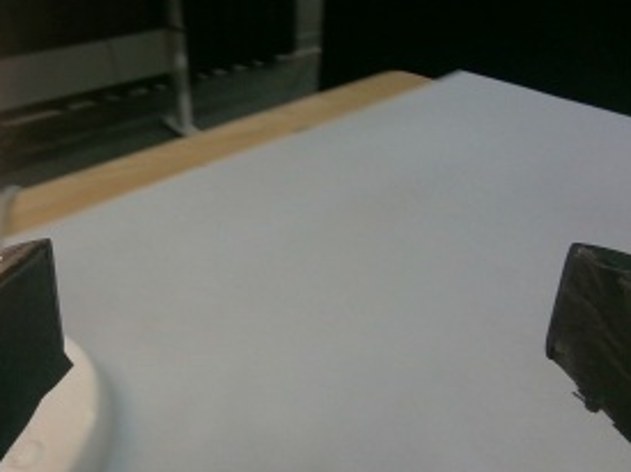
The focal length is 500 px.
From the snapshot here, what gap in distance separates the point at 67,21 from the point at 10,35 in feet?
0.605

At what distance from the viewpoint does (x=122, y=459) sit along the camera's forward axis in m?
0.204

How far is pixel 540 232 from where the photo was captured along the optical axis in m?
0.372

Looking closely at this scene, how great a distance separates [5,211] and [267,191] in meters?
0.203

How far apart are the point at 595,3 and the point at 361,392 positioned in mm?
820

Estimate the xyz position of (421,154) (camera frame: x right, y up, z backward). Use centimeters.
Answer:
(9.2, 7.3, -46.0)

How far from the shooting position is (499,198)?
0.406 metres

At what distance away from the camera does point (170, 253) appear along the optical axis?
1.053 feet

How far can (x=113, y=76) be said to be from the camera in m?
1.564

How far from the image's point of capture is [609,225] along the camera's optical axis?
15.15 inches

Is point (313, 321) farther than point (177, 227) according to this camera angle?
No

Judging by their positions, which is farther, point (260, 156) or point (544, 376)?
point (260, 156)

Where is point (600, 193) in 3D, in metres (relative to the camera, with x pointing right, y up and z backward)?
(0.223, 0.033, -0.422)

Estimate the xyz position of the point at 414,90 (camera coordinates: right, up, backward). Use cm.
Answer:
(11.2, 16.9, -59.5)

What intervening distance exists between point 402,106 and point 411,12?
2.081ft

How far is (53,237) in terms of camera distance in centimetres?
32.6

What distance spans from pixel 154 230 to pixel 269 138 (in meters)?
0.191

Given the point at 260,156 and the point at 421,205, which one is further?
the point at 260,156

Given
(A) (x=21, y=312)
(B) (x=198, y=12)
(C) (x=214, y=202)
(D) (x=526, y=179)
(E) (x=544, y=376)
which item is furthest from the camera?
(B) (x=198, y=12)

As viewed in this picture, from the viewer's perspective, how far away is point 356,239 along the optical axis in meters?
0.349

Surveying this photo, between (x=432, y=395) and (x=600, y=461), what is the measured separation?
71 mm

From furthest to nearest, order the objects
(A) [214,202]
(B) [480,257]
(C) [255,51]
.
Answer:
(C) [255,51]
(A) [214,202]
(B) [480,257]

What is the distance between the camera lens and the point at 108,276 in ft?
0.978
